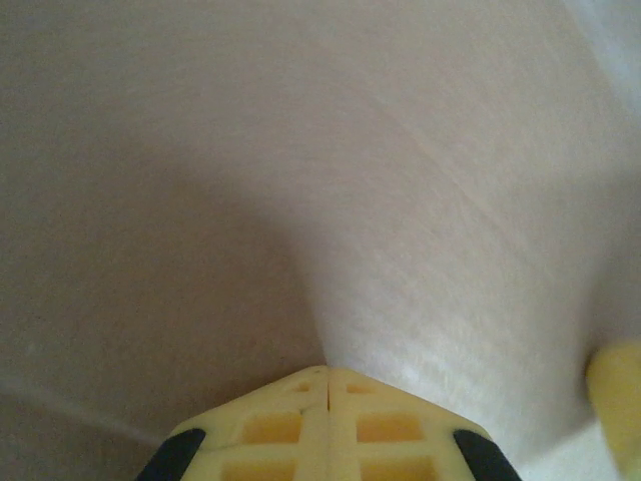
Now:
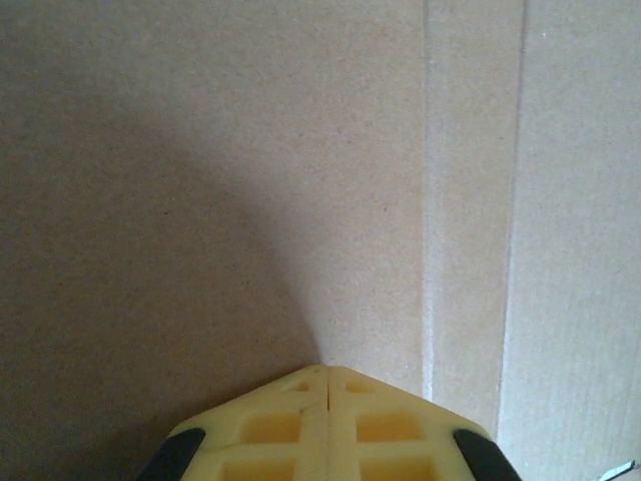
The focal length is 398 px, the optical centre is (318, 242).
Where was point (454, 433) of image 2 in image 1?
on the gripper
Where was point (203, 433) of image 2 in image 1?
on the gripper
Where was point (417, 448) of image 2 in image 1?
on the gripper
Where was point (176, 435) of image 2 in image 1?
on the gripper
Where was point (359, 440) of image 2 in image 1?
on the gripper
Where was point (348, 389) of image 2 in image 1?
on the gripper
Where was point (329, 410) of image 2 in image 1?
on the gripper
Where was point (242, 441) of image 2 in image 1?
on the gripper
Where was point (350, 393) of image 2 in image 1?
on the gripper
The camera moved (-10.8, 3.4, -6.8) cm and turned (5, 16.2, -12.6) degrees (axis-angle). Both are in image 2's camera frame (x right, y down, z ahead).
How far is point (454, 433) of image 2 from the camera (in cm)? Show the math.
In image 1: it moves with the camera, so can't triangulate
Estimated depth ≈ 6.3 cm
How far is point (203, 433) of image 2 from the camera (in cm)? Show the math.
In image 1: it moves with the camera, so can't triangulate
Estimated depth ≈ 6.3 cm
